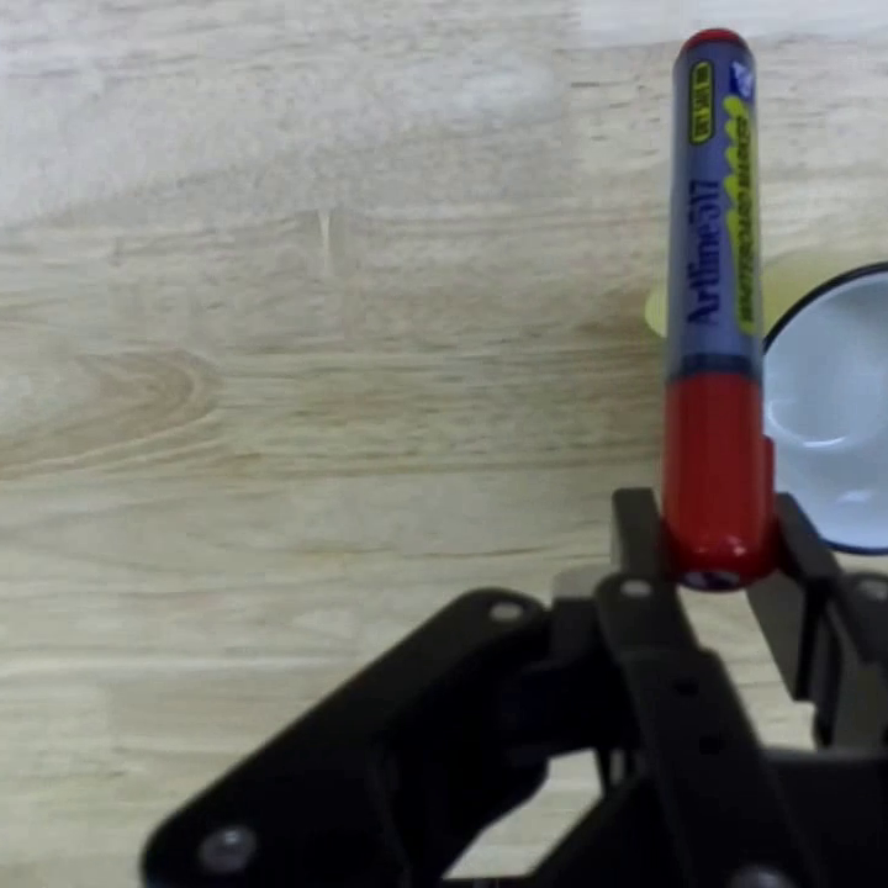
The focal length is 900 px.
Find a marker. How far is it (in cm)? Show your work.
Pixel: (714, 445)
Edges: (669, 310), (761, 310)
Span in pixels = 761 − 669 = 92 px
Physical span ≈ 1.7 cm
Depth = focal length × physical span ÷ span in pixels = 900 × 1.7 ÷ 92 = 16.6 cm
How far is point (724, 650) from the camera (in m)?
0.415
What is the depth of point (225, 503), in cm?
39.3
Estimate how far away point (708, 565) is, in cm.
14.9
